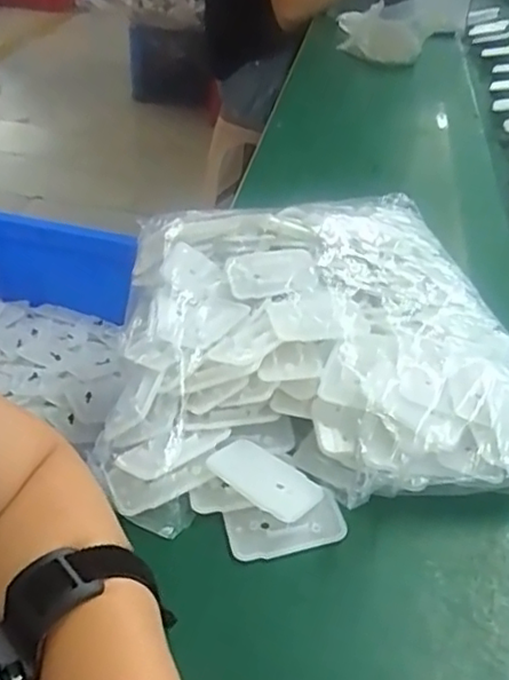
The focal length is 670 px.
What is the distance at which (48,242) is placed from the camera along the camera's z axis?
2.787ft

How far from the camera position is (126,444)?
43.3 cm

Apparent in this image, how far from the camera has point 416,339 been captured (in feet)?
1.441

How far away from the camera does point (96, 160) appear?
7.546ft

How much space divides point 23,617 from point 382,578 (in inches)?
7.62

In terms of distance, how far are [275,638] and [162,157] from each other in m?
2.091

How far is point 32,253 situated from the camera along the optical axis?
0.863 m

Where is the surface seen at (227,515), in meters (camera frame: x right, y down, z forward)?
(-0.016, 0.105, 0.400)

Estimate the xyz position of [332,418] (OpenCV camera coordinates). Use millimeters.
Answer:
(51, 51, 433)

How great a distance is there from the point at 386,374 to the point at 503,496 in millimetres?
111

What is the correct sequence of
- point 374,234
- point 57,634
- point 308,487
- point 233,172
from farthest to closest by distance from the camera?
point 233,172, point 374,234, point 308,487, point 57,634

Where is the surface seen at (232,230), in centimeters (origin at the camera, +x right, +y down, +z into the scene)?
(-1.8, -9.1, 55.5)

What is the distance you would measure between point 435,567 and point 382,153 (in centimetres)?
92.7

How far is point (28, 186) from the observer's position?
2191 mm

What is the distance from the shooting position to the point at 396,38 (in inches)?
40.29

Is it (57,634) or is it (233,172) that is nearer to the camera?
(57,634)

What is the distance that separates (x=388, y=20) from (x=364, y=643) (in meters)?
0.951

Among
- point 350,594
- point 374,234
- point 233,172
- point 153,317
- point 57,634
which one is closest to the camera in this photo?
point 57,634

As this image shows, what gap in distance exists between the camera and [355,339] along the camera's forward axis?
443 millimetres

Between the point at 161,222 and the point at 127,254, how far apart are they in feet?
0.819

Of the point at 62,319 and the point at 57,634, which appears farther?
the point at 62,319

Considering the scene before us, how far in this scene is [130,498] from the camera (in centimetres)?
40.3

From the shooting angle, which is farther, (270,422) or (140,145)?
(140,145)
